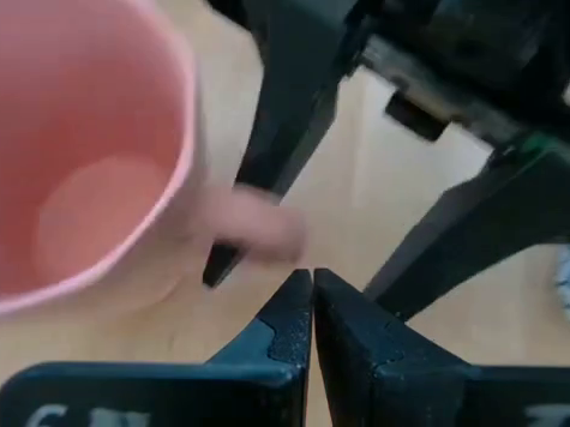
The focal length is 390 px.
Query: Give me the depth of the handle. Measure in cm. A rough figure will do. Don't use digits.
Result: ten centimetres
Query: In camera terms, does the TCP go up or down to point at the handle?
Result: up
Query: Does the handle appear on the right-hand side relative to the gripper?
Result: no
